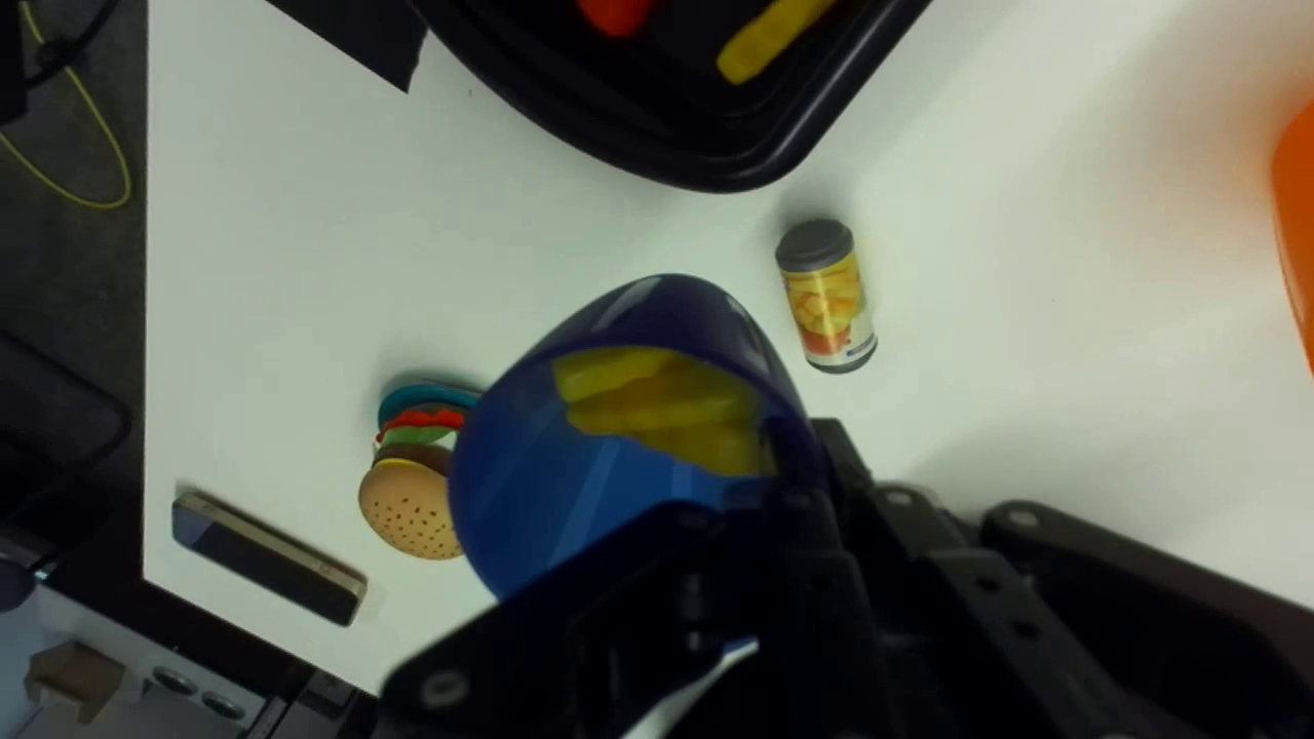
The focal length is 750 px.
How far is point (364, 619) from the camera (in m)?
0.60
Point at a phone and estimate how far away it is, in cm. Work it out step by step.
Position in the image: (269, 560)
Opposite edges: (172, 508), (360, 604)
Size in the image = sqrt((360 - 172)^2 + (604 - 508)^2) = 211 px
Physical size: about 14.6 cm
Depth = focal length * physical size / size in the image = 750 * 14.6 / 211 = 51.9 cm
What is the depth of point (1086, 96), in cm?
22.5
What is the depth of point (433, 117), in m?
0.29
